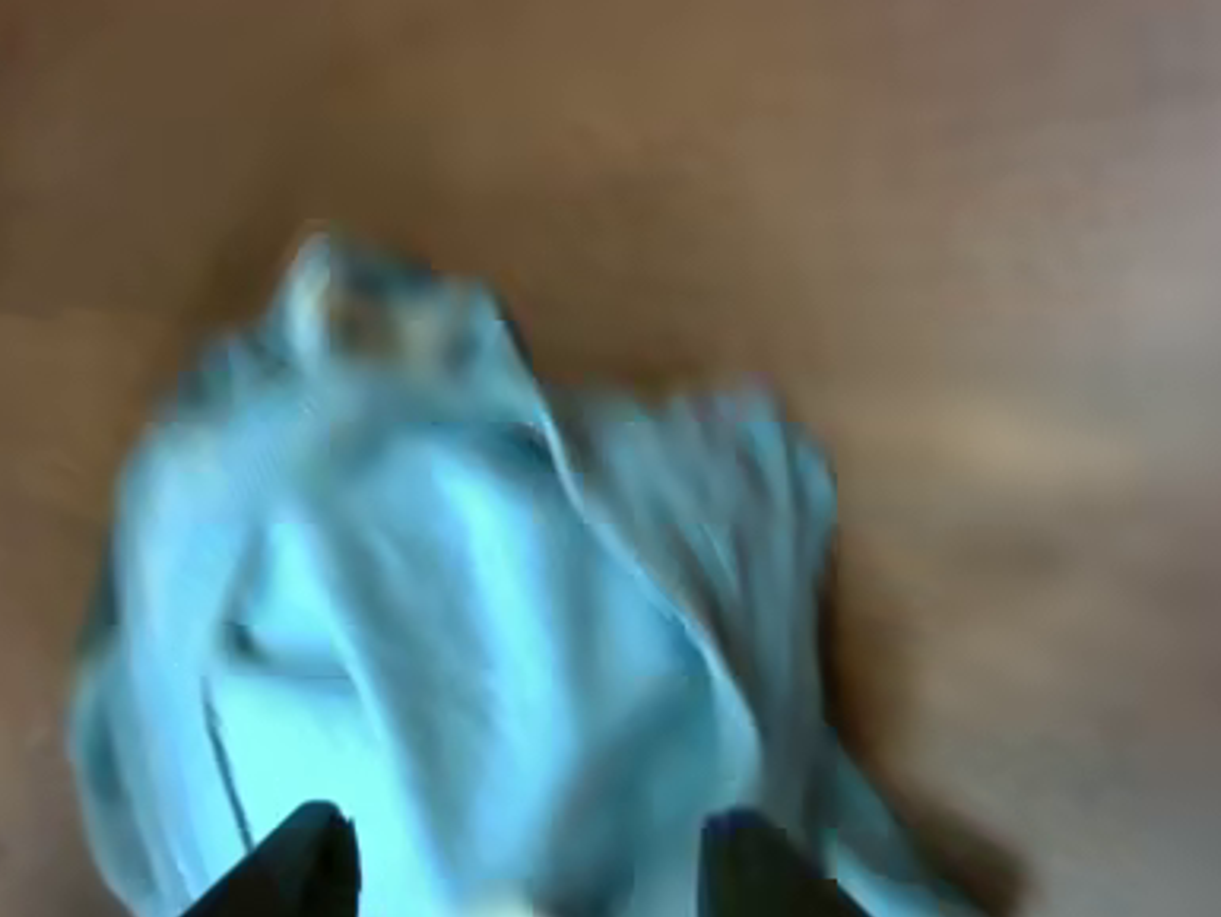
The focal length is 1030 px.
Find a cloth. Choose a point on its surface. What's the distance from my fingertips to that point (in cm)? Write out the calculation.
Where the fingertips would meet: pixel (521, 859), depth ≈ 9.5 cm
Cloth: pixel (451, 626), depth ≈ 17.0 cm
Ahead = object depth - fingertip depth = 17.0 - 9.5 = 7.5 cm
Right of the fingertips ≈ -1.2 cm
Down from the fingertips ≈ -1.1 cm
Distance = √(ahead² + right² + down²) = √(7.5² + (-1.2)² + (-1.1)²) = 7.7 cm
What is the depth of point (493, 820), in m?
0.16
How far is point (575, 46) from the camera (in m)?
0.21
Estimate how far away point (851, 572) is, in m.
0.19
